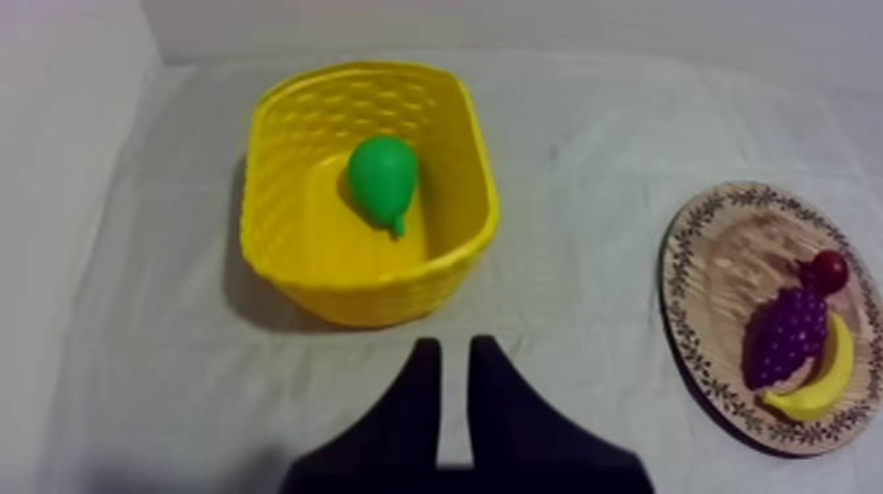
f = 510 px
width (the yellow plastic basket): 19.6 cm
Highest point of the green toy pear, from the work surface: 5.8 cm
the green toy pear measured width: 6.4 cm
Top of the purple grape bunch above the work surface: 5.5 cm
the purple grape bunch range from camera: 39.1 cm
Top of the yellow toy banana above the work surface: 4.2 cm
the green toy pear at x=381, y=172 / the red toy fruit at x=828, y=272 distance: 48.6 cm
